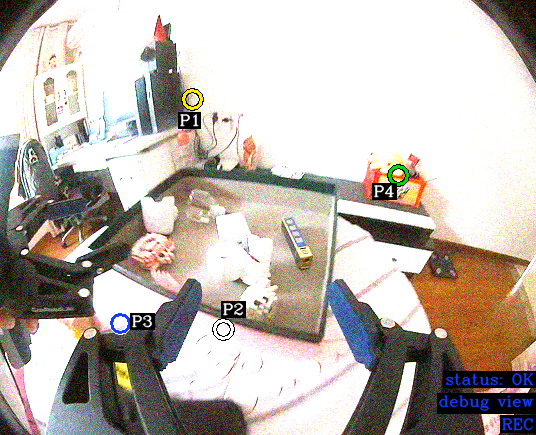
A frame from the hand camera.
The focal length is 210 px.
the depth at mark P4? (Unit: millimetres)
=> 849 mm, roughly.
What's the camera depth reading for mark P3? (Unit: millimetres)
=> Its depth is about 172 mm.
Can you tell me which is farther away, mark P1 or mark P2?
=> Mark P1.
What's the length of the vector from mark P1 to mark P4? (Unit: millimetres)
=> About 1293 mm apart.
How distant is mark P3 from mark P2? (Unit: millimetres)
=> Close to 132 mm.
